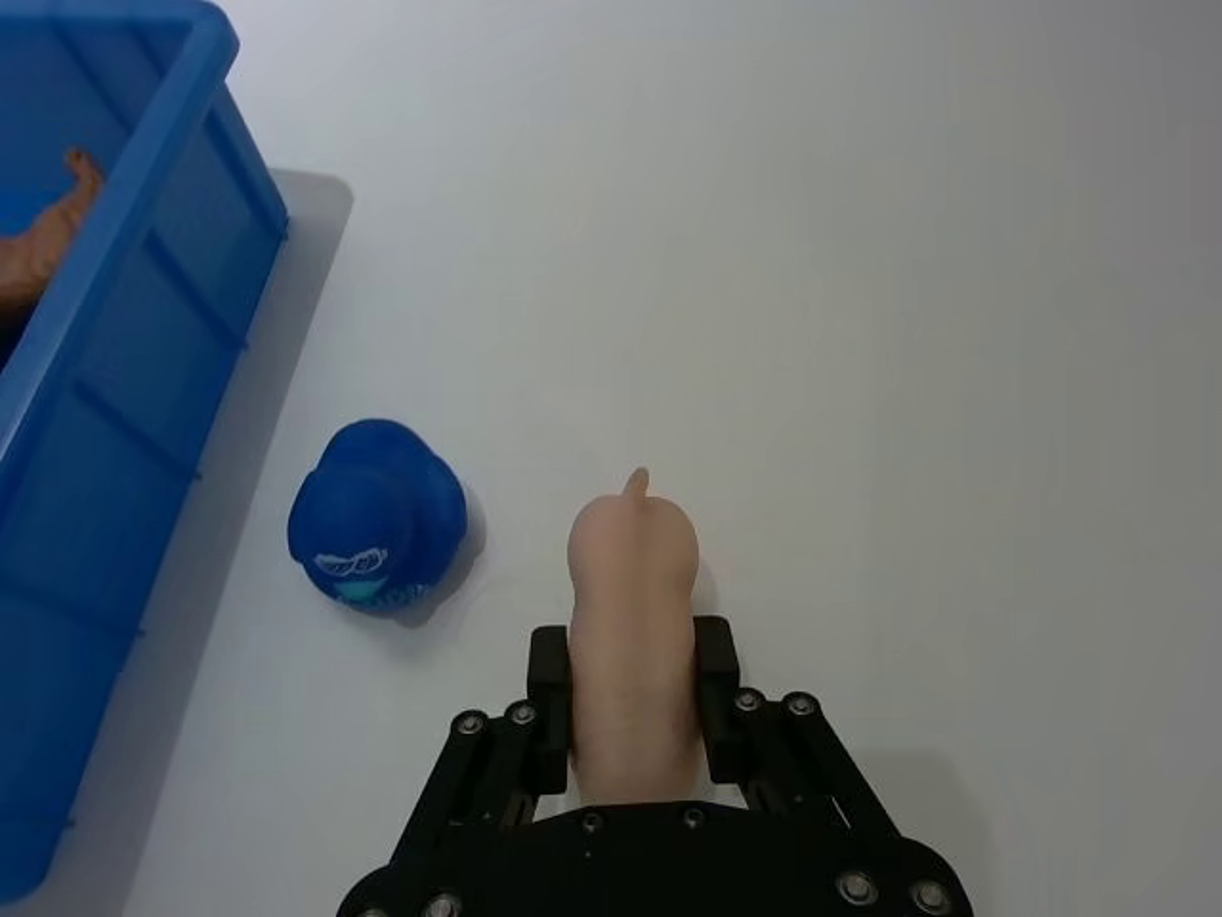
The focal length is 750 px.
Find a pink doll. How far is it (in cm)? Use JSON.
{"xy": [631, 574], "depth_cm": 16.9}
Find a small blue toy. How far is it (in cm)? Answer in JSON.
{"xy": [380, 518], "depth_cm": 17.6}
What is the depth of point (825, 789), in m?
0.129
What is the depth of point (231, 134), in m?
0.221
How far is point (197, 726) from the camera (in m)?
0.191
